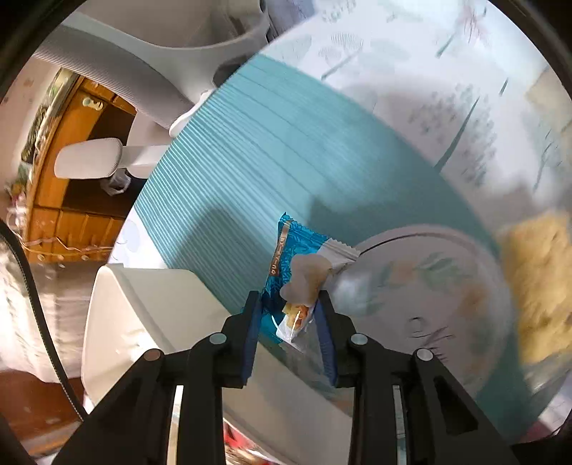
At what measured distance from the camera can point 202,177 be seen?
0.612 ft

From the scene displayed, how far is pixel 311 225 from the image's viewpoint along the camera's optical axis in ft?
0.523

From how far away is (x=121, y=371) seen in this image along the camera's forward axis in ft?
0.675

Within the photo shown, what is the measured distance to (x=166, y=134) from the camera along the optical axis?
446mm

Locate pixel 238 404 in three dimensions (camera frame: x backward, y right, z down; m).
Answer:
(-0.096, -0.026, 0.090)

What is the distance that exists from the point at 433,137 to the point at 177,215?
0.783 ft

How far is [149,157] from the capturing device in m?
0.273

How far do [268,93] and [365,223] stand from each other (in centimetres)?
14.5

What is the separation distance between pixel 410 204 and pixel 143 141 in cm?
64.5

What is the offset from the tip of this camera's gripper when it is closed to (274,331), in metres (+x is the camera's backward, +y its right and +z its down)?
(0.000, -0.006, 0.021)

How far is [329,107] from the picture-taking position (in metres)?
0.156

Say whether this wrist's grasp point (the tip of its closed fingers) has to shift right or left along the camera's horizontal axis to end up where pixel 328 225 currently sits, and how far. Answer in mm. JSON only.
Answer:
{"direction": "right", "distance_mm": 32}

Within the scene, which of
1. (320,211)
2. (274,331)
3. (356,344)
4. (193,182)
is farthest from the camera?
(193,182)

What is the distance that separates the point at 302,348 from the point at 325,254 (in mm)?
87

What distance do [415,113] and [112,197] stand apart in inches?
52.18

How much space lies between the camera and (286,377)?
0.149 meters

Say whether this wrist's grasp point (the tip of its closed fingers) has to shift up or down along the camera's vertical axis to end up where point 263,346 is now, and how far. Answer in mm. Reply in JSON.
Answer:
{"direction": "down", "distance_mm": 51}

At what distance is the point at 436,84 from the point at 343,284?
204mm

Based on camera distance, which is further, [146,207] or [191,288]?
[146,207]

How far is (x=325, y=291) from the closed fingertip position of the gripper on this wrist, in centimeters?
2.8

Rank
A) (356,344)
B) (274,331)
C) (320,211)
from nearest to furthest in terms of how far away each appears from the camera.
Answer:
(356,344) → (274,331) → (320,211)

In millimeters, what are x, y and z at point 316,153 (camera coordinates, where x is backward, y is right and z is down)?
(-158, 25, -68)

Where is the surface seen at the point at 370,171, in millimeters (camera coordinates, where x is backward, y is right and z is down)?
(-147, 63, -52)

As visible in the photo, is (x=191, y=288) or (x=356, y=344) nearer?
(x=356, y=344)

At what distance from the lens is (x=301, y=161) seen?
16.2 centimetres

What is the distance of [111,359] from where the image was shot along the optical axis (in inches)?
7.12
